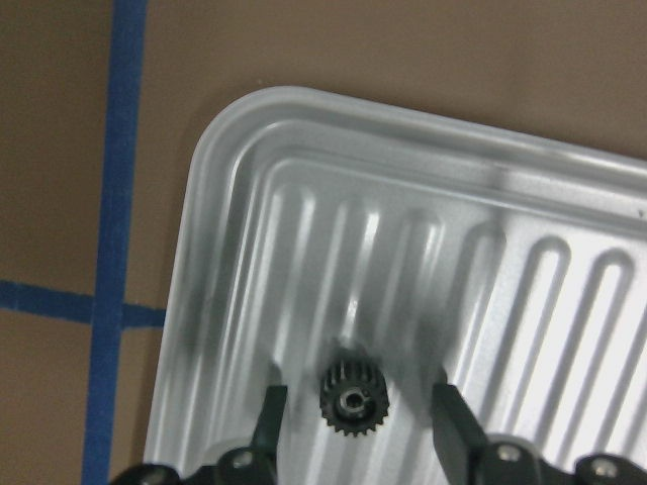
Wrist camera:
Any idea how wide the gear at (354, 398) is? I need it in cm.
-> 2.0 cm
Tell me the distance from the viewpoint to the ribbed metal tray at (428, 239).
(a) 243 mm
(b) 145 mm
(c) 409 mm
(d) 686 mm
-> (b) 145 mm
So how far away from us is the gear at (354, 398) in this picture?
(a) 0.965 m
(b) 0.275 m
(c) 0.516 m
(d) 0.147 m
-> (d) 0.147 m
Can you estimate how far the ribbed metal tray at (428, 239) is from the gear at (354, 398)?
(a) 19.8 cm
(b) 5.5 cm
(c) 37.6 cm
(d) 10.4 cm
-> (b) 5.5 cm
